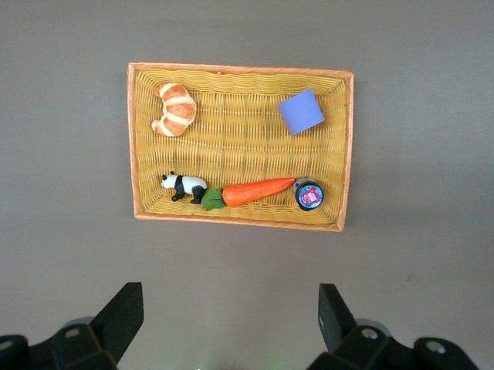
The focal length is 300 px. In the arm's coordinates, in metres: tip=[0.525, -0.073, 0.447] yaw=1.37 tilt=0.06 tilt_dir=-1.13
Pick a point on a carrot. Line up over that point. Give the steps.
Carrot: at (241, 194)
Going straight down, the gripper lands at: (255, 192)
Error right in the picture ≈ -0.027 m
Error up in the picture ≈ -0.002 m
Picture right, in the arm's axes = (cos(yaw), sin(yaw)) = (cos(1.37), sin(1.37)) = (0.199, 0.980)
Picture up, in the arm's axes = (-sin(yaw), cos(yaw)) = (-0.980, 0.199)
Move = error right * picture right + error up * picture up = -0.027 * (0.199, 0.980) + (-0.002) * (-0.980, 0.199) = (-0.003, -0.027) m
Target = tip + move = (0.525, -0.073) + (-0.003, -0.027) = (0.522, -0.100) m
Length of the move = sqrt((-0.003)^2 + (-0.027)^2) = 0.027 m
Already lined up (within 0.02 m)? 0.027 >= 0.02, so no
